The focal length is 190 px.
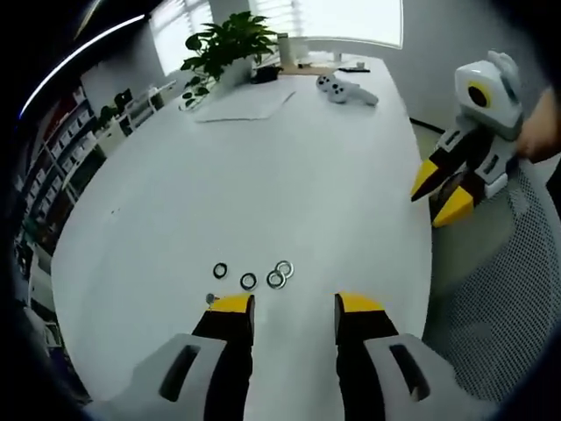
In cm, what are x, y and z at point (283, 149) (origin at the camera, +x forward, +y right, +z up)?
(30.0, -1.2, 10.8)

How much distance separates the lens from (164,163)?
34.4 cm

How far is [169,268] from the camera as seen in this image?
0.20 meters

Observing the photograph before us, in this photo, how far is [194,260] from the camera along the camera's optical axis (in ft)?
0.66

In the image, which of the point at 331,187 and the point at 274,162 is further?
the point at 274,162

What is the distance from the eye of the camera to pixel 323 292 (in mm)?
166

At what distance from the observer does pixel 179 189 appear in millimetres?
282

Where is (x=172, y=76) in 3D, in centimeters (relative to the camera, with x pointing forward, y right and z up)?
(231.9, -234.8, 270.6)

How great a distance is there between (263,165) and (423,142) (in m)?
1.93

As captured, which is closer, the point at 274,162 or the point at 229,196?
the point at 229,196

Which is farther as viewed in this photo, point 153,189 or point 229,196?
point 153,189

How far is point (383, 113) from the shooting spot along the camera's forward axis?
0.36m

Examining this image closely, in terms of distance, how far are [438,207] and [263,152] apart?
291mm

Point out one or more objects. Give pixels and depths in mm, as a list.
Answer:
- washers (250, 277): 183 mm

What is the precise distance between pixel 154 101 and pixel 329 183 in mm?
3196

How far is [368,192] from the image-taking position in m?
0.23

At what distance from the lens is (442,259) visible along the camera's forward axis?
163mm

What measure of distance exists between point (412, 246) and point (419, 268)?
1.09 inches
